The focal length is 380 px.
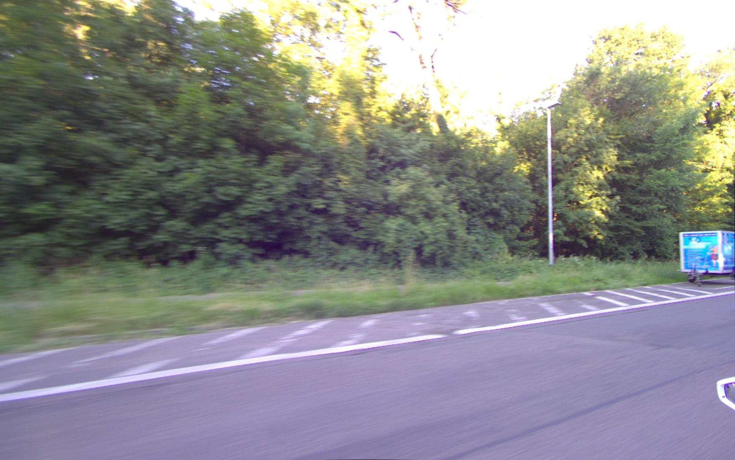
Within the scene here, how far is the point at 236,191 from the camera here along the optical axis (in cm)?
1206

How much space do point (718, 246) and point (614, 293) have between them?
24.6 feet

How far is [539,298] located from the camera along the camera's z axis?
35.4 ft

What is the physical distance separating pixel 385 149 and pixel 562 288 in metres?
9.05

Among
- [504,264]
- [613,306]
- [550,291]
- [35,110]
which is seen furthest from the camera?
[504,264]

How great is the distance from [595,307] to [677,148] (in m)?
24.0

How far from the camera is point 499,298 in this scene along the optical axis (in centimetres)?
1069

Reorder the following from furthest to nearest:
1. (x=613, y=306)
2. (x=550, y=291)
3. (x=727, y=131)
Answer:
(x=727, y=131) → (x=550, y=291) → (x=613, y=306)

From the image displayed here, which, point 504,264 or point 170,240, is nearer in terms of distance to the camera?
point 170,240

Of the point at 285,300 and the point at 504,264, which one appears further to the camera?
the point at 504,264

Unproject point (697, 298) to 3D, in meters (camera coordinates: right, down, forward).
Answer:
(9.02, 1.74, 10.38)

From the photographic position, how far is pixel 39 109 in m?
9.89

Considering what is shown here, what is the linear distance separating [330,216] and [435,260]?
4.53 m

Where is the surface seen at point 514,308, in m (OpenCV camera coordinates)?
(3.42, 1.72, 8.92)

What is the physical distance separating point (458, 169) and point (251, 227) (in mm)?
11644

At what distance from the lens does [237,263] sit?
41.0ft

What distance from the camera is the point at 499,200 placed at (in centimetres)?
1963

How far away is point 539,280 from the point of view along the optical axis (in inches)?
515

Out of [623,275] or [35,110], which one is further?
[623,275]

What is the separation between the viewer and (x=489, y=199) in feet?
65.1

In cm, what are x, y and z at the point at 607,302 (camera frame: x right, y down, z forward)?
(609, 171, 969)

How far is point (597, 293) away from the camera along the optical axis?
11.7m

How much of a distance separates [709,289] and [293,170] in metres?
14.5
